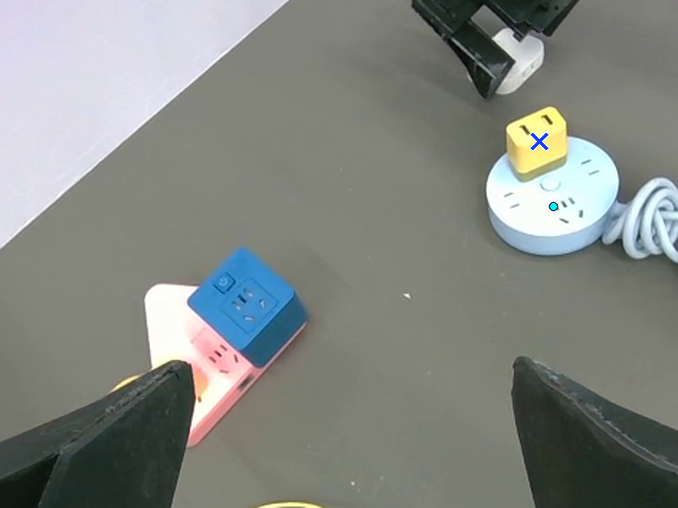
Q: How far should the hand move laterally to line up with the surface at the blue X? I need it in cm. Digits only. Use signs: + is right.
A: 14.0
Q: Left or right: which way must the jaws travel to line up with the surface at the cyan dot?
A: right
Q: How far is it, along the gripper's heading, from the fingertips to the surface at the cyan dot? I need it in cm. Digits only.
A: 25.7
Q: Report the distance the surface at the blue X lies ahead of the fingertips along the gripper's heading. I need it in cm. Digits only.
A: 28.2
